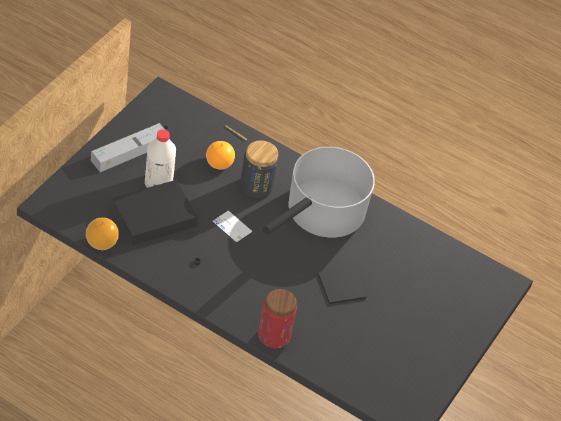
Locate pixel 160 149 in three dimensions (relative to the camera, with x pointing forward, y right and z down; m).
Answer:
(3.627, -0.287, -0.147)

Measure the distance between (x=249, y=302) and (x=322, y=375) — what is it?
256 millimetres

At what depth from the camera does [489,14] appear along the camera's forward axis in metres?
5.383

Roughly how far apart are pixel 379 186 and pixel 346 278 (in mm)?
1192

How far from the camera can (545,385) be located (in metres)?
4.336

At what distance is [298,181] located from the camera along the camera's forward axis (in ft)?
12.380

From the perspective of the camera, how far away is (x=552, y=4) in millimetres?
5462

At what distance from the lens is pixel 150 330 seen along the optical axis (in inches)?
168.93

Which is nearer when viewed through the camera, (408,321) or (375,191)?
(408,321)

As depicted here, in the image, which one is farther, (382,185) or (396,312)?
(382,185)

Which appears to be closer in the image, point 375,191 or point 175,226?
point 175,226

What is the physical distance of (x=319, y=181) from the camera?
3.811 m

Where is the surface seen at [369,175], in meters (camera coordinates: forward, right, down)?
(3.718, 0.218, -0.087)

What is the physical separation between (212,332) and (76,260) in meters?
0.456

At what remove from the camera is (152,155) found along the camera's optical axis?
3637 mm

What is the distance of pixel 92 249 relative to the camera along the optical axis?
3.582 m

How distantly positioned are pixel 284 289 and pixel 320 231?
0.640 ft

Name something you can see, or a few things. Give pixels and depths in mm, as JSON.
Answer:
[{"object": "bottle", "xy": [160, 160], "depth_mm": 3637}, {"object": "jar", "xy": [278, 318], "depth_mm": 3369}]
